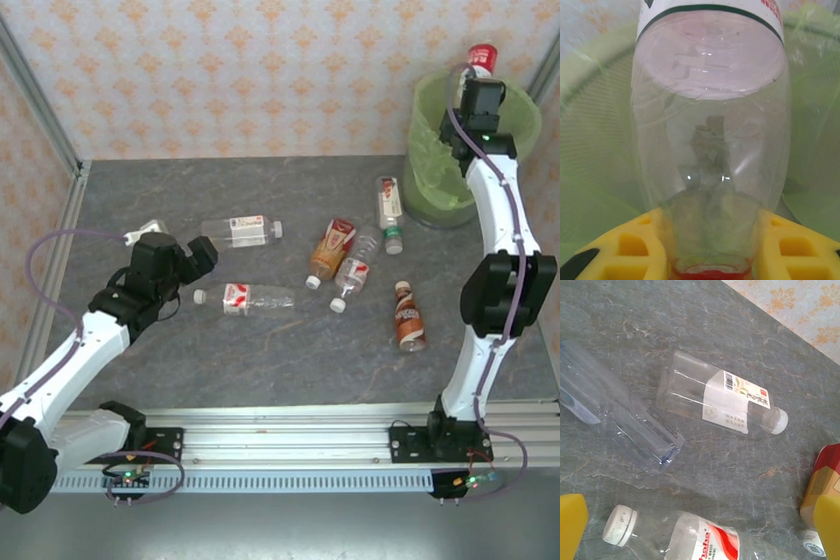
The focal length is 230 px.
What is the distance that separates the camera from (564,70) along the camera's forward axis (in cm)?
16.0

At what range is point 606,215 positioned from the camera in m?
0.17

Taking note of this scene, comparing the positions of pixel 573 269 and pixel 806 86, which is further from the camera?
pixel 806 86

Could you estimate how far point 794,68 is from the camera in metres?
0.21

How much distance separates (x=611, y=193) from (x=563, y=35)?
0.15m

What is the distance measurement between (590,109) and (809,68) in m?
0.19

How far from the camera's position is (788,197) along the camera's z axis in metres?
0.32

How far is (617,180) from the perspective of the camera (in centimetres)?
19.7

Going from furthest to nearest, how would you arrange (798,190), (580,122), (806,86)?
1. (798,190)
2. (806,86)
3. (580,122)

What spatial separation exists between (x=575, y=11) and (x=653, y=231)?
209mm

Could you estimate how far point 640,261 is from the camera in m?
0.06

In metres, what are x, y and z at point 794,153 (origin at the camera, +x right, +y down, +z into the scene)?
(0.126, 0.017, 0.295)

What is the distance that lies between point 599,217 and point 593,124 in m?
0.07

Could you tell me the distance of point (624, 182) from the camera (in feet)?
0.68

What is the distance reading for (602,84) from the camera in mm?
177

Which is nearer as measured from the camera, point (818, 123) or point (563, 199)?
point (563, 199)

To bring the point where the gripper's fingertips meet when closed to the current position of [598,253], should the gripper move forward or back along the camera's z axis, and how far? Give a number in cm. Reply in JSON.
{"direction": "back", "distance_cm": 3.0}

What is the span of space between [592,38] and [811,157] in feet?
0.88

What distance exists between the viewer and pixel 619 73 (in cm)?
18.6

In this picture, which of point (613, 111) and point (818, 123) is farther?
point (818, 123)

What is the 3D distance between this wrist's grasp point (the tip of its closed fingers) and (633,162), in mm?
145

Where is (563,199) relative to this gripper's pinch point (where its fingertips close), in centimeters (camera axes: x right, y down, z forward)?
(-8.3, -0.1, 4.0)

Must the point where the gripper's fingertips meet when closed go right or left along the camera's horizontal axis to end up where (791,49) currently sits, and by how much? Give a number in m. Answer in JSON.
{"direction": "right", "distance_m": 0.077}

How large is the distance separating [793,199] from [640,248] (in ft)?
0.93

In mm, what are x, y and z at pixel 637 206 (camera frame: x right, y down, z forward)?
(-59, 63, 221)

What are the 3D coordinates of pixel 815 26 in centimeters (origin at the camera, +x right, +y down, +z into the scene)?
(9.7, -9.5, 18.2)

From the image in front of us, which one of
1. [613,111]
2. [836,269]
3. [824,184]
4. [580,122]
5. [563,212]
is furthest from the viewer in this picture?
[824,184]
